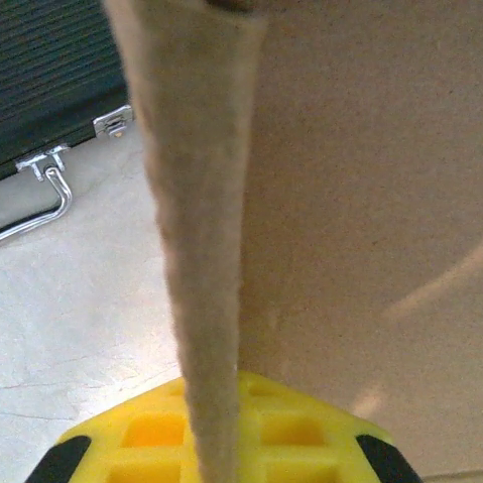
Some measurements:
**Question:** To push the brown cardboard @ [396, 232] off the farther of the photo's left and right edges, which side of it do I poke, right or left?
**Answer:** Right

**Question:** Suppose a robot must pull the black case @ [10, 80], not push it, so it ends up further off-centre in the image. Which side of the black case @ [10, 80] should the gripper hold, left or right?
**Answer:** Left

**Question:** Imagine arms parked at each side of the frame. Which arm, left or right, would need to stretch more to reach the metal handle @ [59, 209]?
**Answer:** Right

